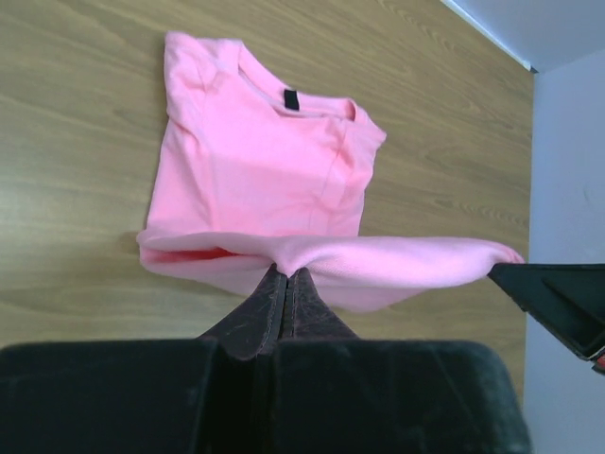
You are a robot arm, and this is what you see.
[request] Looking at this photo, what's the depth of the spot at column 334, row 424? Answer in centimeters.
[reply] The spot at column 334, row 424 sits about 3.0 centimeters away.
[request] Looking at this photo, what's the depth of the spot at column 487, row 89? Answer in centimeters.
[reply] The spot at column 487, row 89 sits about 61.6 centimeters away.
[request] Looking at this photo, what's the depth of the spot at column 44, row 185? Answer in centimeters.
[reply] The spot at column 44, row 185 sits about 26.5 centimeters away.
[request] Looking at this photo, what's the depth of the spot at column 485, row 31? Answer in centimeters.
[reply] The spot at column 485, row 31 sits about 61.5 centimeters away.
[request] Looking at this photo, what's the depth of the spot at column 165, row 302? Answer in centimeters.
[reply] The spot at column 165, row 302 sits about 31.1 centimeters away.
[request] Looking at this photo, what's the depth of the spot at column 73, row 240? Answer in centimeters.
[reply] The spot at column 73, row 240 sits about 27.4 centimeters away.
